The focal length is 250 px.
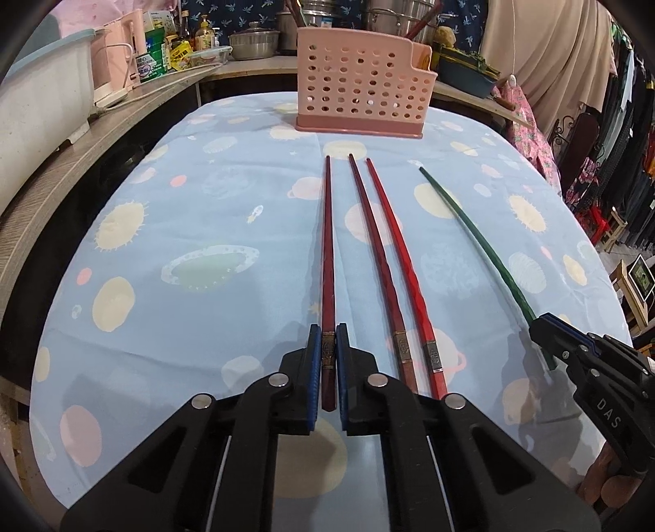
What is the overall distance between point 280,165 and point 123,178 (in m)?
0.417

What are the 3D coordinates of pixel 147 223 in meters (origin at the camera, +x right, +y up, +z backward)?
(-0.165, 0.038, -0.186)

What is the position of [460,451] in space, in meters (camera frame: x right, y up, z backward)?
(0.032, -0.045, -0.042)

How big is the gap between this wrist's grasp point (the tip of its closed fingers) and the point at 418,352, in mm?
57

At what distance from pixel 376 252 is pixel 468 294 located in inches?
3.02

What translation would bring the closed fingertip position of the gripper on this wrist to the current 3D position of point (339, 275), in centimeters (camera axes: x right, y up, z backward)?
(0.7, 2.8, -3.7)

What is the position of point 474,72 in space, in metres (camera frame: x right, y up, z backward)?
(0.483, 0.638, -0.540)

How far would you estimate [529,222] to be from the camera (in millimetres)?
226

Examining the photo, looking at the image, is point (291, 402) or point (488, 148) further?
point (488, 148)

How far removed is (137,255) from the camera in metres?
0.164

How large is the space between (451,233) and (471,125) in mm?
421

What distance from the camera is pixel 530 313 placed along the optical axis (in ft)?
0.463

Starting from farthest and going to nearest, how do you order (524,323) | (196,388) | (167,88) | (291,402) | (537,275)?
1. (167,88)
2. (537,275)
3. (524,323)
4. (196,388)
5. (291,402)

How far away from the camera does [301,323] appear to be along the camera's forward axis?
0.145m

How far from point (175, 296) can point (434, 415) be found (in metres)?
0.163

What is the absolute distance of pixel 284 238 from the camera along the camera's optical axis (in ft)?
0.600

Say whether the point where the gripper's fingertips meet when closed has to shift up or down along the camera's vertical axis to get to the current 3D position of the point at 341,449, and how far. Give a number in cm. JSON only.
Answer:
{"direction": "down", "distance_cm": 5.9}

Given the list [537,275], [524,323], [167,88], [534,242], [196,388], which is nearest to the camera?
[196,388]

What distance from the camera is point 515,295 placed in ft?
0.514

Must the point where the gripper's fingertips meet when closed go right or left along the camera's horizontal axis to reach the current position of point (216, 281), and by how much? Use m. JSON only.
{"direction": "left", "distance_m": 0.075}

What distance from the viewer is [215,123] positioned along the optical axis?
31.9cm

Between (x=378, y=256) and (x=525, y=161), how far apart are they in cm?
45.1

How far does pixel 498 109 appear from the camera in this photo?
56.6 cm

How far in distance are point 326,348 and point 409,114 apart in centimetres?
32.4

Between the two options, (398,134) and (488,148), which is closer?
(398,134)

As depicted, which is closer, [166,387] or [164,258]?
[166,387]

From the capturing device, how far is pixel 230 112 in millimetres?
349
